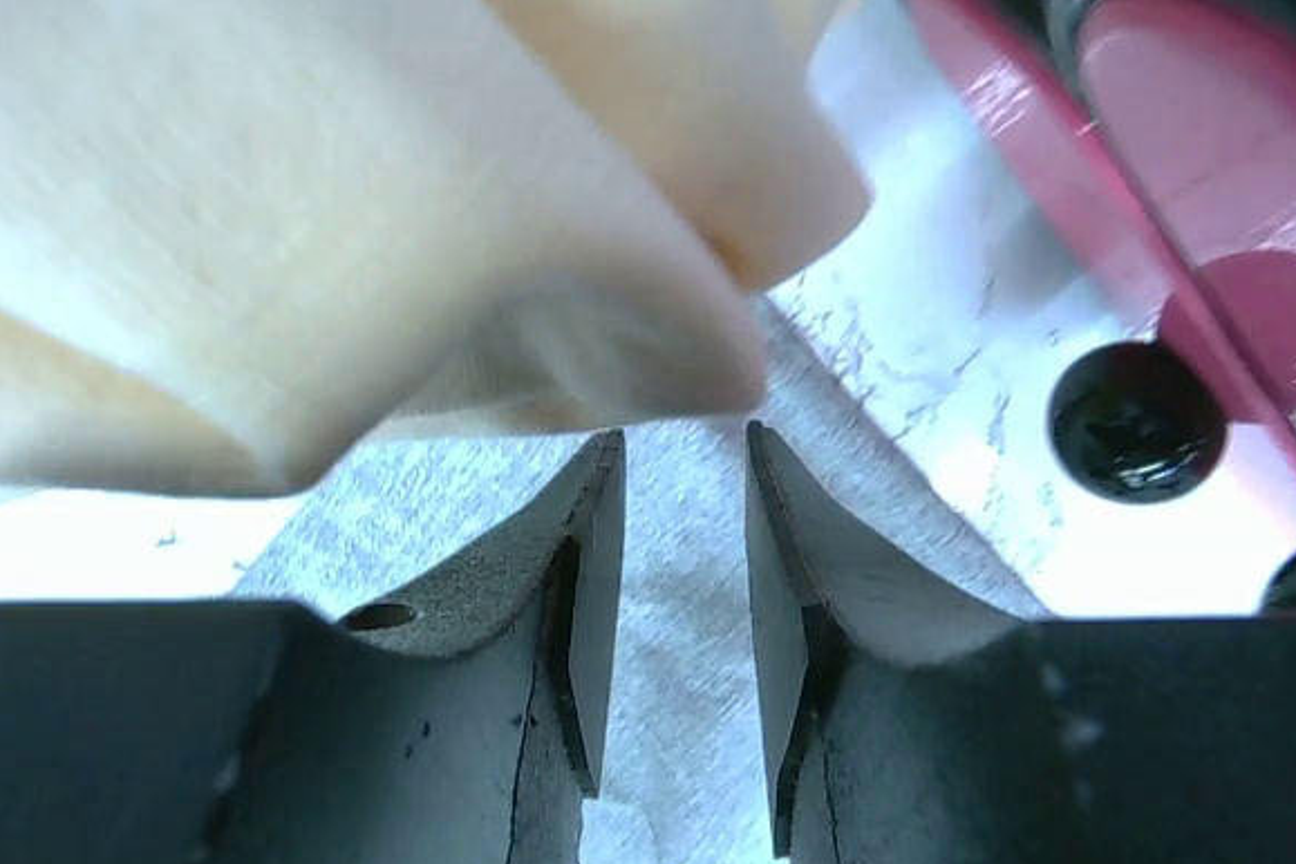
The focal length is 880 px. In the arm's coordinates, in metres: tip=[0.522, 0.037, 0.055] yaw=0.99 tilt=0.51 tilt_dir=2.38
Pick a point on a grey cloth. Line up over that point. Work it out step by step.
Grey cloth: at (686, 802)
Going straight down, the gripper lands at: (677, 431)
Offset right in the image: about 0.004 m
Offset up in the image: about -0.135 m
Image right, in the arm's axes = (cos(yaw), sin(yaw)) = (cos(0.99), sin(0.99)) = (0.549, 0.836)
Image up, in the arm's axes = (-sin(yaw), cos(yaw)) = (-0.836, 0.549)
Move = offset right * image right + offset up * image up = 0.004 * (0.549, 0.836) + (-0.135) * (-0.836, 0.549) = (0.115, -0.071) m
Target = tip + move = (0.522, 0.037) + (0.115, -0.071) = (0.637, -0.034) m
Length of the move = sqrt(0.115^2 + (-0.071)^2) = 0.135 m
Lined up before the move (within 0.02 m)? 0.135 >= 0.02, so no
